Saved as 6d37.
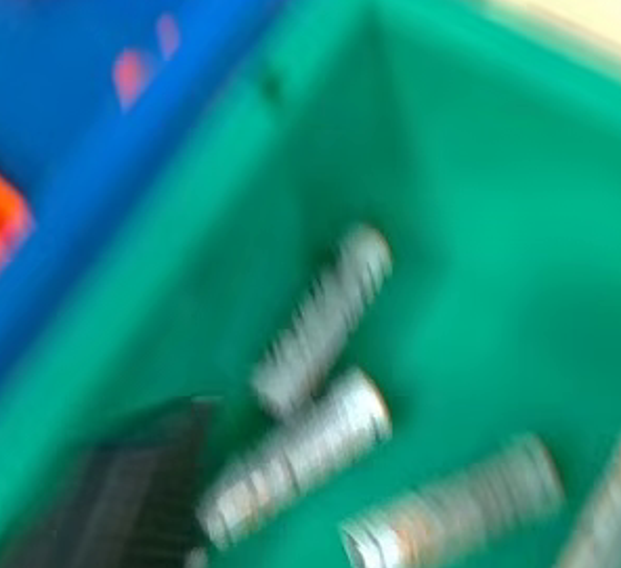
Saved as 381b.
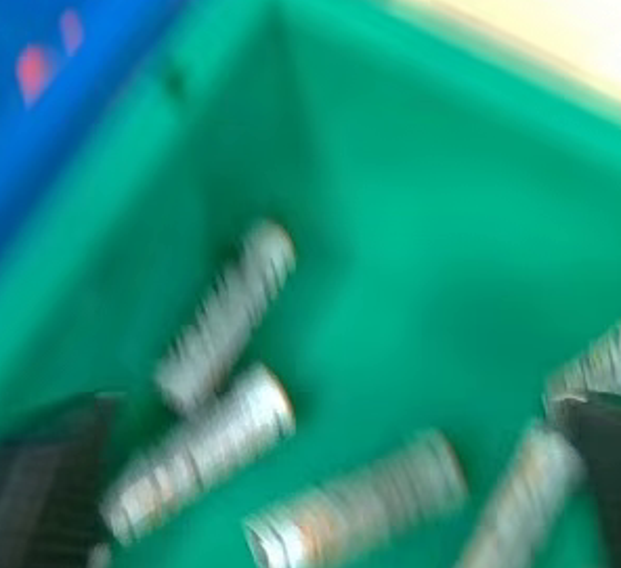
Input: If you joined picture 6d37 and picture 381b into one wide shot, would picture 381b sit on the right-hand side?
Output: yes
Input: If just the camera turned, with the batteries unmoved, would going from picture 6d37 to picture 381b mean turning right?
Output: yes
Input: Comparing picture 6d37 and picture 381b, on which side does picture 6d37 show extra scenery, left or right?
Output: left
